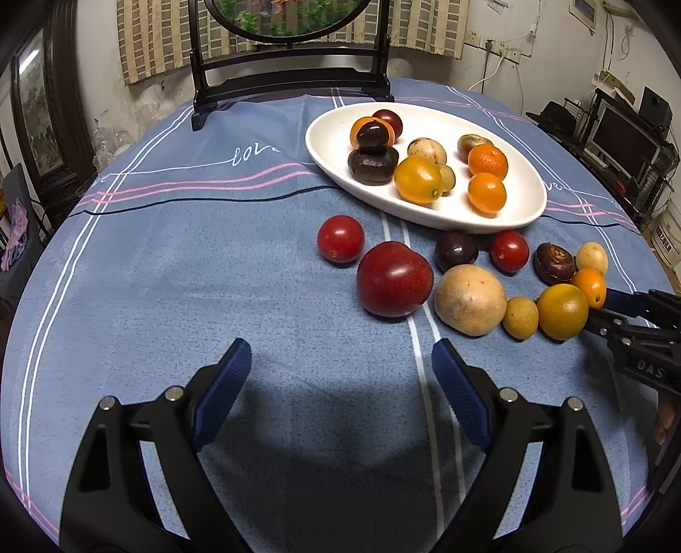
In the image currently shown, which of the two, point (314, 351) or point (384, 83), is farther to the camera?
point (384, 83)

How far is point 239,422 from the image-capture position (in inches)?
4.20

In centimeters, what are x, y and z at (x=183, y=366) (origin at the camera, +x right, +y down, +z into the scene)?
(-8.8, 5.4, 12.1)

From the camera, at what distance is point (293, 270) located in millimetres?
166

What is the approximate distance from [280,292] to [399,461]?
0.379ft

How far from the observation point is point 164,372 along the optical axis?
0.385 feet

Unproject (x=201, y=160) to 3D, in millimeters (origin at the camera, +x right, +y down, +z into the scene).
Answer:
(-163, -129, 258)

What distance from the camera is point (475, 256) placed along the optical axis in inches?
6.30

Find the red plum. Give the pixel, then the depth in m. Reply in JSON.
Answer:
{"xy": [393, 279], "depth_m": 0.126}

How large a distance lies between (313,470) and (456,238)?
0.522 feet

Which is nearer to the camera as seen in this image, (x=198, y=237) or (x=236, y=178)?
(x=198, y=237)

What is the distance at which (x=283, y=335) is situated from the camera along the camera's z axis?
0.453ft

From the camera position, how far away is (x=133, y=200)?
0.679 feet

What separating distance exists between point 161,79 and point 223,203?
1192 mm

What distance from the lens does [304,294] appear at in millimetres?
155

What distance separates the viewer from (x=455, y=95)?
469mm

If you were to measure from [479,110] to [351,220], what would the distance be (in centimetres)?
48.2
